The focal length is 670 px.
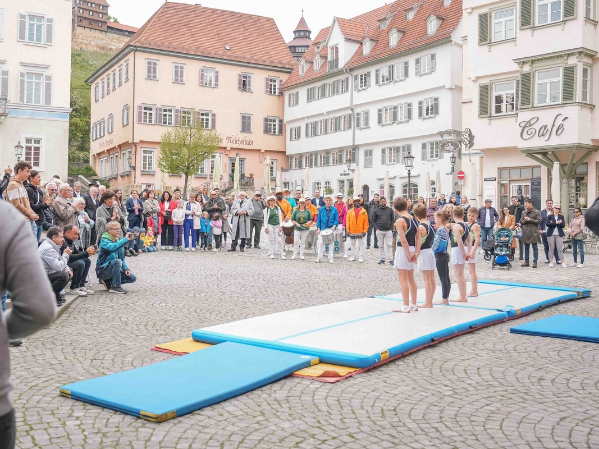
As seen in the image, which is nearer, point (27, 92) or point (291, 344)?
point (291, 344)

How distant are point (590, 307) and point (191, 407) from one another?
8625 millimetres

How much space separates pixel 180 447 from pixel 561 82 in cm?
2916

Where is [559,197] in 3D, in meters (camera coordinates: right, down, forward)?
(9.95, -1.04, 25.59)

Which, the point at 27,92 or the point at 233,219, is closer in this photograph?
the point at 233,219

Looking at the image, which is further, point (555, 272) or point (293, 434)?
point (555, 272)

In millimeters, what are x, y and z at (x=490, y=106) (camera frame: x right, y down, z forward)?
(9544, -5881, 33434)

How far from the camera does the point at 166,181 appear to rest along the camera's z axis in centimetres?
5319

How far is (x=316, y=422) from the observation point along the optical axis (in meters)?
5.18

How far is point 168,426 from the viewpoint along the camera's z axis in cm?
502

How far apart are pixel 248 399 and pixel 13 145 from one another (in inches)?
1462

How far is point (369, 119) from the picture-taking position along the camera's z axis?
49.7 m

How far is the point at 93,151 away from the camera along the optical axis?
225 ft

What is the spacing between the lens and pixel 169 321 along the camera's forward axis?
377 inches

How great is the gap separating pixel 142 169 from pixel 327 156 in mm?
15142

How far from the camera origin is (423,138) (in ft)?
147

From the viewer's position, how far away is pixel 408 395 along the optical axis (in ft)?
19.6

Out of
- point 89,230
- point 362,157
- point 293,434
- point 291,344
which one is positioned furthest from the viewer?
point 362,157

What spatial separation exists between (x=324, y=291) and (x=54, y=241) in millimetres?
5368

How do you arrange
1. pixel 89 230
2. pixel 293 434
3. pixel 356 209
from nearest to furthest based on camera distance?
pixel 293 434
pixel 89 230
pixel 356 209

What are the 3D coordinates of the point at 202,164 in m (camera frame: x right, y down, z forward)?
(-8.08, -5.02, 55.66)

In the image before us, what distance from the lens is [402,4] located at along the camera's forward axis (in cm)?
5300

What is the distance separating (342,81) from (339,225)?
1355 inches
